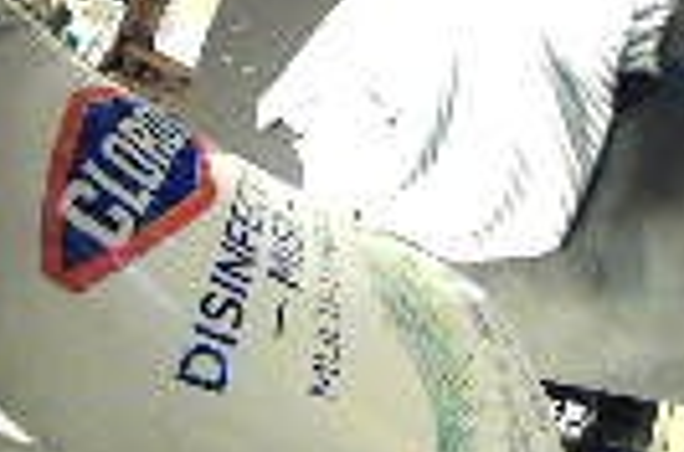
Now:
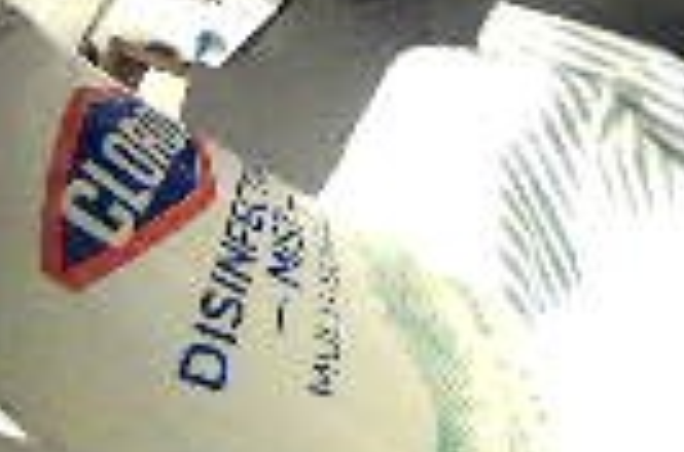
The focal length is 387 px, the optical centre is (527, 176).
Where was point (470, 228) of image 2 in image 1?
out of view
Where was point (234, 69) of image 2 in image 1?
out of view
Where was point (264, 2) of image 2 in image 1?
out of view
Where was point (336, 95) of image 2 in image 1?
out of view
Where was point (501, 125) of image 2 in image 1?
out of view
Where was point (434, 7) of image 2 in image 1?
out of view
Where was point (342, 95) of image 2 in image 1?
out of view
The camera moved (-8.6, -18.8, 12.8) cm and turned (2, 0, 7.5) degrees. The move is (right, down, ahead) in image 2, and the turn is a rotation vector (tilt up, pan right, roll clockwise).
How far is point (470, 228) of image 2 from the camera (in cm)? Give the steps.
Match in image 1: out of view, so can't triangulate
Depth by eye ≈ 24.6 cm
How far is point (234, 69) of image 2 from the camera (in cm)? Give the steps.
Match in image 1: out of view, so can't triangulate
Depth by eye ≈ 46.3 cm
